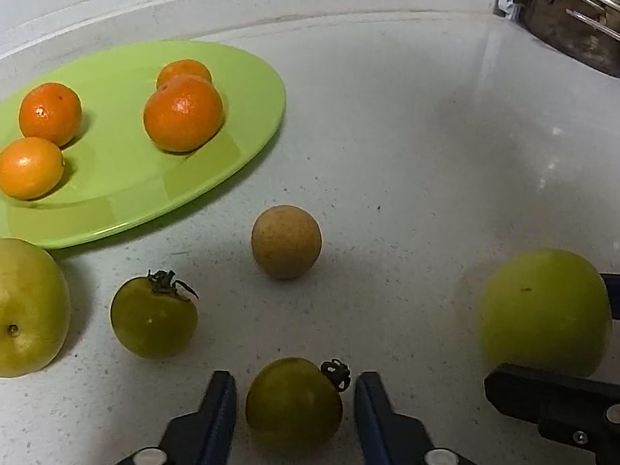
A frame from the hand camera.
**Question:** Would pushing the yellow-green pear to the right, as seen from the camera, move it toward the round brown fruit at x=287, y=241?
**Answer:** yes

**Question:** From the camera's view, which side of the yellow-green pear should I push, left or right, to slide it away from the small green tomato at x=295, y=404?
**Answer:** right

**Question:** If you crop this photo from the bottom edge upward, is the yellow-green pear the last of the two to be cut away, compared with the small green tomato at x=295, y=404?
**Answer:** yes

